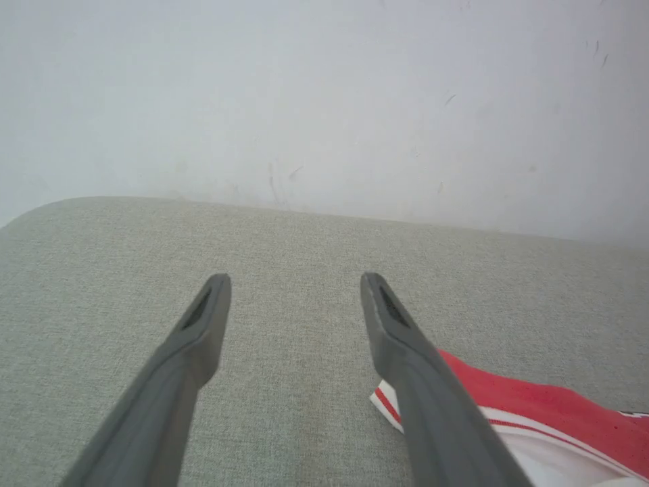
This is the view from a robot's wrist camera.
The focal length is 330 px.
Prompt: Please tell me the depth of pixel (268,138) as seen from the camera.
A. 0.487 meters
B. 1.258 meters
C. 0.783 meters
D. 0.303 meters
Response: A

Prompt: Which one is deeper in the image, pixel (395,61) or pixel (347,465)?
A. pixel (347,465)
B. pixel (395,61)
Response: B

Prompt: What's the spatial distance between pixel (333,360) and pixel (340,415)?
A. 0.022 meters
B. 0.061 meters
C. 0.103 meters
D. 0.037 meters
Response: D

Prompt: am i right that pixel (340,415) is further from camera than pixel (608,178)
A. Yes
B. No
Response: B

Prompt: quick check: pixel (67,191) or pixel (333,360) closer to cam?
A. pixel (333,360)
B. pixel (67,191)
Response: A

